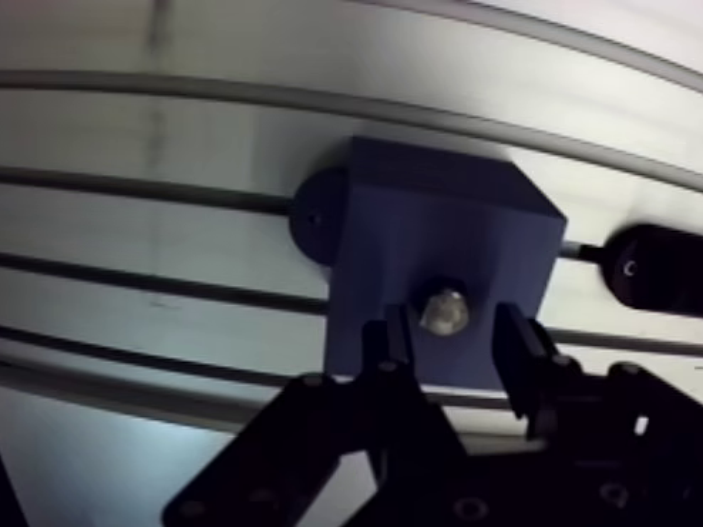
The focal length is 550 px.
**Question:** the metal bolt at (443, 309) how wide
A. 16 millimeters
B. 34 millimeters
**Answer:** A

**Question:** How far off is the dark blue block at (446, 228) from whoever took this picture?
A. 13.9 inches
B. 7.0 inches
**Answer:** B

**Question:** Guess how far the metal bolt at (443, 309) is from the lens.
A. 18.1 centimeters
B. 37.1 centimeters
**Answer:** A

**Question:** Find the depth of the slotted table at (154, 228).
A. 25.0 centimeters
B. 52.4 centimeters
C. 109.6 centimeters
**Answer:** A

